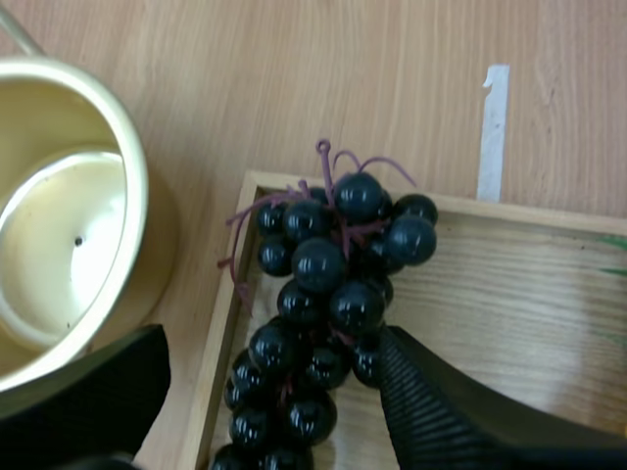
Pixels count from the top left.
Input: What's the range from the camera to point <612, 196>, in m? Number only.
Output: 0.196
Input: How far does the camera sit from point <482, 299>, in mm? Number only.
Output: 187
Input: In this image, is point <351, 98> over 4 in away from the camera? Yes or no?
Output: Yes.
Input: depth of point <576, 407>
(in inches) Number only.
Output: 6.8
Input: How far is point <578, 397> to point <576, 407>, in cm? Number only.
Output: 0.5
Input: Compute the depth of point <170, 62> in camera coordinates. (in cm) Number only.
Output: 25.6
